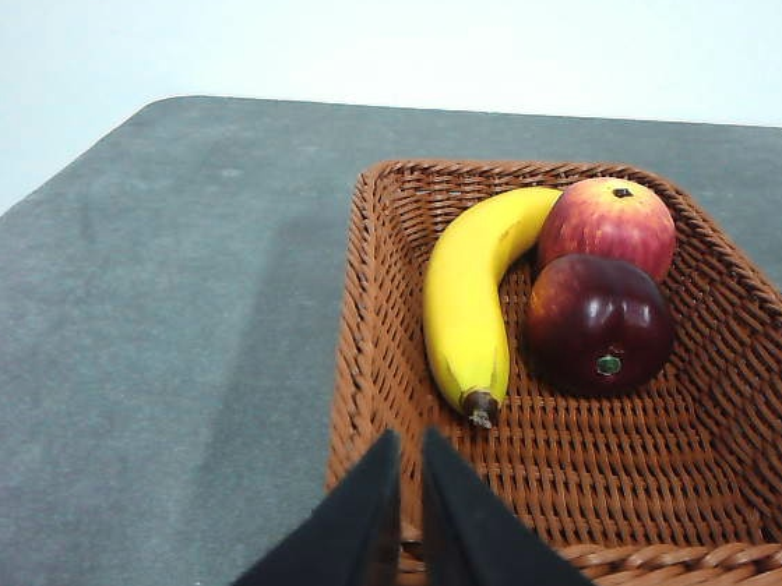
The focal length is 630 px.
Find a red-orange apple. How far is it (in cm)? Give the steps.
Position in the image: (608, 222)
Endpoints: (546, 218), (676, 234)
Size in the image = √((676 − 546)² + (234 − 218)²) = 131 px
True size ≈ 6.5 cm
Distance from the camera = focal length × true size / size in the image = 630 × 6.5 / 131 = 31.3 cm
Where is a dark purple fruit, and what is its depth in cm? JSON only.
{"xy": [599, 321], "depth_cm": 26.8}
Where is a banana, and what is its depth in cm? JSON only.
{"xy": [472, 296], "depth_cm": 29.1}
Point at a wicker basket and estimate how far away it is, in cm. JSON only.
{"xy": [373, 321], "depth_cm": 25.5}
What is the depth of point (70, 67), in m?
0.674
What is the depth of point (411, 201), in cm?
38.8
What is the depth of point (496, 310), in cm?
29.0
